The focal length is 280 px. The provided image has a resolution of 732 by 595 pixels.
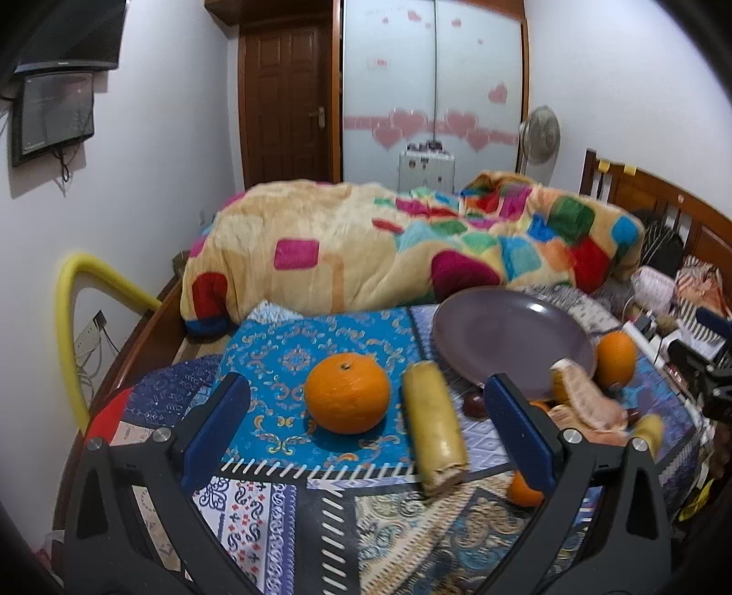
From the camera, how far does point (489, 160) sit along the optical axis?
1.888 m

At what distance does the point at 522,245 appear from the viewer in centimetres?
61.2

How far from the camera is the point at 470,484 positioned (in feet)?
0.517

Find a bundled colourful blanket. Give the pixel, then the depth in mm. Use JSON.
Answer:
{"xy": [389, 247], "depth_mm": 573}

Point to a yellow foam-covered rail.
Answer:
(69,330)

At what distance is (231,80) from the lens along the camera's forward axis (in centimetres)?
179.7

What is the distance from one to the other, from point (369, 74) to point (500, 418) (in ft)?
7.043

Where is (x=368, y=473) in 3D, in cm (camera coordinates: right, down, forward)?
(0.1, 12.7, 17.2)

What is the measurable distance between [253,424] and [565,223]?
2.837ft

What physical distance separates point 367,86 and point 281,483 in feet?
7.021

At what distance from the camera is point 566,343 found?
10.43 inches

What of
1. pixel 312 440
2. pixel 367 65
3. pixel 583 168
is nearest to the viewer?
pixel 312 440

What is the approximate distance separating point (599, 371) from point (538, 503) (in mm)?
171

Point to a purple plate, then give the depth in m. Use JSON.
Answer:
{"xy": [508, 339], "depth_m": 0.287}

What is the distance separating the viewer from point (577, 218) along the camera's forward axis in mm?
605

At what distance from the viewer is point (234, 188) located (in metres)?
2.361

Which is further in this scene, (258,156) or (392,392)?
(258,156)

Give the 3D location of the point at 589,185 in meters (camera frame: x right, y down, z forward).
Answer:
(1.362, -0.672, 1.225)

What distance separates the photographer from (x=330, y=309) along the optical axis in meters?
0.494
